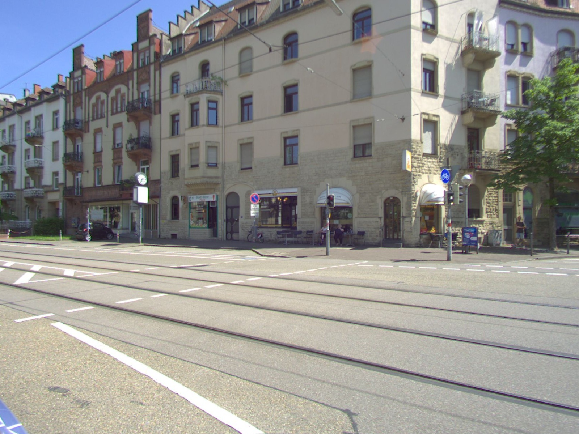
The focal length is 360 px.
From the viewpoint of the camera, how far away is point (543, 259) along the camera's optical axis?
16.3m

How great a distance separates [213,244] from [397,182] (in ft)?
44.4

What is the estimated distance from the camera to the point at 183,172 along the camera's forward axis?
29.5 m

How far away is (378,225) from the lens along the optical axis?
2104 cm

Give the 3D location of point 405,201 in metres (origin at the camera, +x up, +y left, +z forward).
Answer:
(0.84, -6.36, 20.35)

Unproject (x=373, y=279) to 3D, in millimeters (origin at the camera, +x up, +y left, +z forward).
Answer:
(-1624, -2232, 9766)

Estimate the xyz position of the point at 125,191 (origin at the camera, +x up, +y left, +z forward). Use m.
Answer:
(2.35, 15.70, 33.60)

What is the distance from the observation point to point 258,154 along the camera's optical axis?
25.6 metres

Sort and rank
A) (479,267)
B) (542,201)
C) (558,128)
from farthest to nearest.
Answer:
(542,201)
(558,128)
(479,267)

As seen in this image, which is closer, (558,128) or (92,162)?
(558,128)

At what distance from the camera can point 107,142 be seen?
116 feet

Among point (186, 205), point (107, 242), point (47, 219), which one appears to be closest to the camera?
point (186, 205)

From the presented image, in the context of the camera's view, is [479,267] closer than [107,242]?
Yes

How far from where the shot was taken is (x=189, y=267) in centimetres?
1326

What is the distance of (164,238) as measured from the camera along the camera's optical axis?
30574mm

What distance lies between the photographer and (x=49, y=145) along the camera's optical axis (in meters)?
41.8

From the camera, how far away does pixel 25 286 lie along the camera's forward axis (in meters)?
8.45

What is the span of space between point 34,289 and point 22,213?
4761 centimetres

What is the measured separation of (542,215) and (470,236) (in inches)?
396

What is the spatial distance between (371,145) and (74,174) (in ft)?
110

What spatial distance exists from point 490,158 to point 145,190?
23.2 m

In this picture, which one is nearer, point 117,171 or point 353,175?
point 353,175

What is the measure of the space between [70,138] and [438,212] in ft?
125
